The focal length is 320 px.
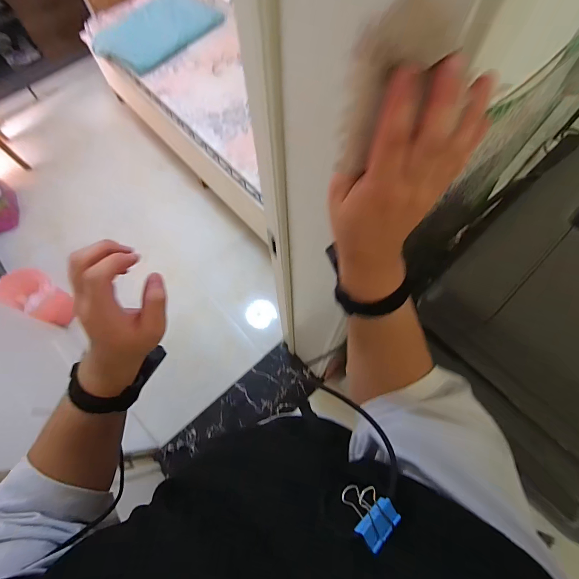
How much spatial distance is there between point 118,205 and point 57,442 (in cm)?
197.2

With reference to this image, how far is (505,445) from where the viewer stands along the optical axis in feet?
1.146

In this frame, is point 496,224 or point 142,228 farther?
point 142,228

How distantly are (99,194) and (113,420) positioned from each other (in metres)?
2.067

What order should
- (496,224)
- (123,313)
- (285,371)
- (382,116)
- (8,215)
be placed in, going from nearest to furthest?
(382,116), (123,313), (496,224), (285,371), (8,215)

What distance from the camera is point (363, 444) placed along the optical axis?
13.69 inches

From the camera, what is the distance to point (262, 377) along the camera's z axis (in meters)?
1.624

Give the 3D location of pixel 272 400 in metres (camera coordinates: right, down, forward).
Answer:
(-0.084, 0.542, 1.585)

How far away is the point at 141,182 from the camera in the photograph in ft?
6.598

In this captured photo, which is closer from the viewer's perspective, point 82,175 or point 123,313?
point 123,313

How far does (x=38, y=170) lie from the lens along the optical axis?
6.825 feet

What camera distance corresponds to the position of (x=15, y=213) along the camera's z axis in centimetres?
190.3

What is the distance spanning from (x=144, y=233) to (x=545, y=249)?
1.997 m

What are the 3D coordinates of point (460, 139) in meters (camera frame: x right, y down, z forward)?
(0.125, -0.110, 0.237)

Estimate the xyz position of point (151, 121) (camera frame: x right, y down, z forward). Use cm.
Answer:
(-83.5, -101.7, 195.8)

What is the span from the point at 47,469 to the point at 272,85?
485 mm

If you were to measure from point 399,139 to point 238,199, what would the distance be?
6.037 ft

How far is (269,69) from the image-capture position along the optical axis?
350 mm

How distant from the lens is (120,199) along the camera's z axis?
2.022 metres

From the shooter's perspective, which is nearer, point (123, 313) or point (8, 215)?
point (123, 313)

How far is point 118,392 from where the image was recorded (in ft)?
1.182

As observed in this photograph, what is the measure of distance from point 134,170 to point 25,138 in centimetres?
87.8

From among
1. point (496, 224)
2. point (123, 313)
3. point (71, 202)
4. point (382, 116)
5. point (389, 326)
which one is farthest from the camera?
point (71, 202)
